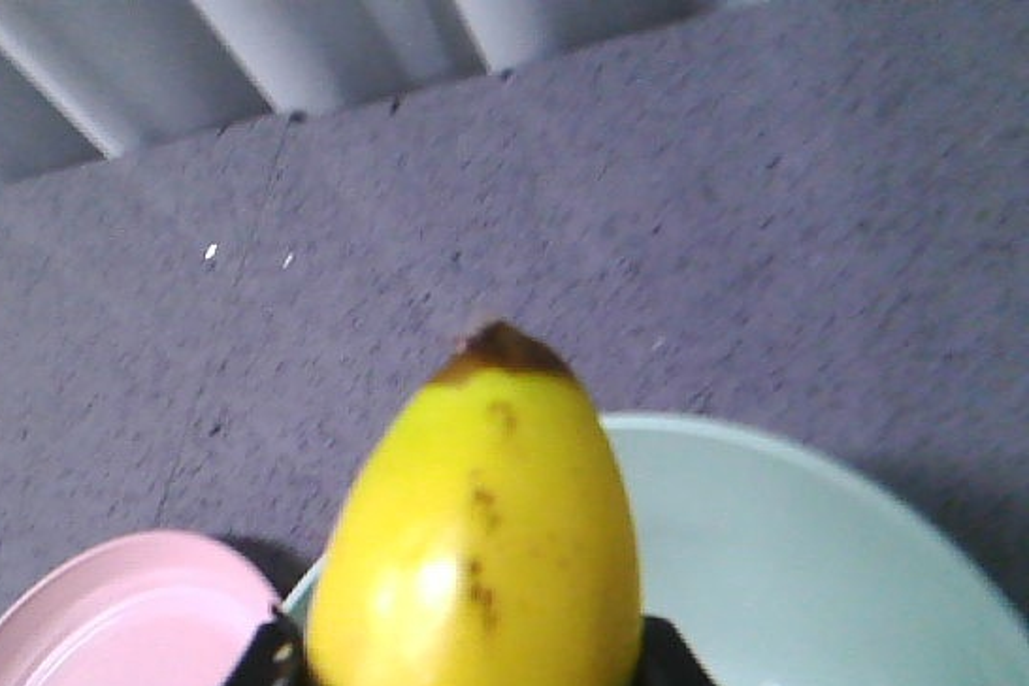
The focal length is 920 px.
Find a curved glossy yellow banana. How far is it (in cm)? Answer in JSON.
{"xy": [473, 620], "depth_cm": 8.5}
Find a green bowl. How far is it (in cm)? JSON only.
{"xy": [871, 654], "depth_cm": 22.5}
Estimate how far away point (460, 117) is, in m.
0.461
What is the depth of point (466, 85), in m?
0.470
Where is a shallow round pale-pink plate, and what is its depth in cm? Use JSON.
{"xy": [106, 660], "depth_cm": 38.6}
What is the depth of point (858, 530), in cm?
20.4
